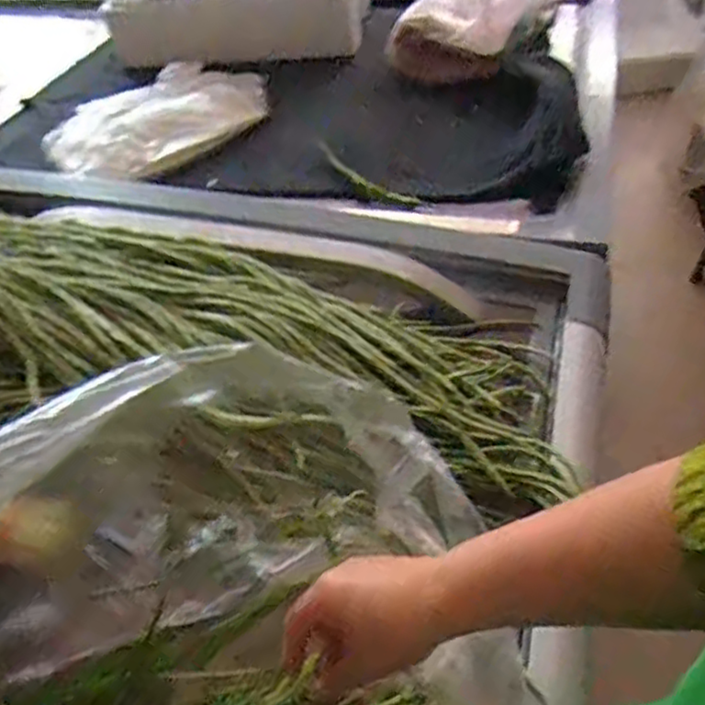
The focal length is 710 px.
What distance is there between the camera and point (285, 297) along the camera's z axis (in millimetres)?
655

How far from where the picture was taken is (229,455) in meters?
0.563

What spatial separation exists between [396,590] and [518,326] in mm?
386

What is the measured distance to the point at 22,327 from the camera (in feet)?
2.024

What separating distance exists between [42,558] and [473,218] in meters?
0.564

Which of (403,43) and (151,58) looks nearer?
(403,43)

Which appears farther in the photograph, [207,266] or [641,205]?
[641,205]

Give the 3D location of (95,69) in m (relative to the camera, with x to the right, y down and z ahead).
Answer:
(-0.445, -0.491, 1.267)

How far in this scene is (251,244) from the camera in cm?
72.4

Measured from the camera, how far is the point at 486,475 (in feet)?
1.913

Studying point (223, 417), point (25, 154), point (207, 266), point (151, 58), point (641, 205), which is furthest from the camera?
point (641, 205)

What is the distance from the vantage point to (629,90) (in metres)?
2.488

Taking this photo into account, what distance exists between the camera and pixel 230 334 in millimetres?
610

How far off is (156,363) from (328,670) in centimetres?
23.2

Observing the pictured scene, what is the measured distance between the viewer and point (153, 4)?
46.18 inches

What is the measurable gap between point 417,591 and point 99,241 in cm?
48.4

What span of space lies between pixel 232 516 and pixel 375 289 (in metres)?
0.287

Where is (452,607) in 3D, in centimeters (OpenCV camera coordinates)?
(5.6, 14.3, 39.1)

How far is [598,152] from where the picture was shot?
2.937 ft

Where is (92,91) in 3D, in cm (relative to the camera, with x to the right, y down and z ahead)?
(-44.3, -44.6, 124.7)

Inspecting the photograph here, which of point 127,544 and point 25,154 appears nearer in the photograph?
point 127,544

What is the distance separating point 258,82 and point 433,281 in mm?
532

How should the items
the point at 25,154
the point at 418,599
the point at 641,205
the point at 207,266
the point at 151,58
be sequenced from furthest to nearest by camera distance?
the point at 641,205 > the point at 151,58 > the point at 25,154 > the point at 207,266 > the point at 418,599
